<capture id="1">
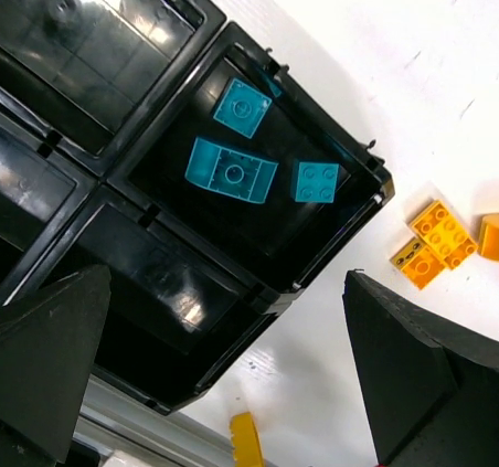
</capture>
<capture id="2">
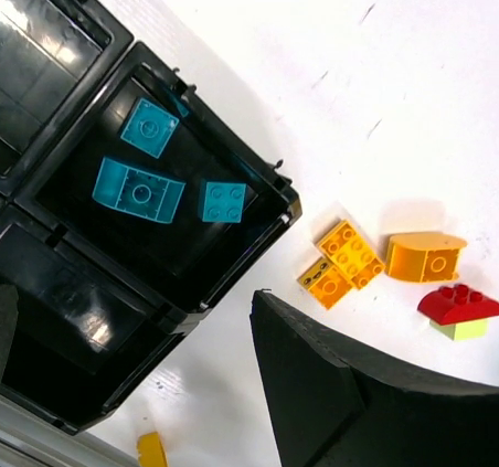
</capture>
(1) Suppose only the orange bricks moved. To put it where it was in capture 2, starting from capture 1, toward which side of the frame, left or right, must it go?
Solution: Left.
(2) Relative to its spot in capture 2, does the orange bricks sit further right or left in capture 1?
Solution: Right.
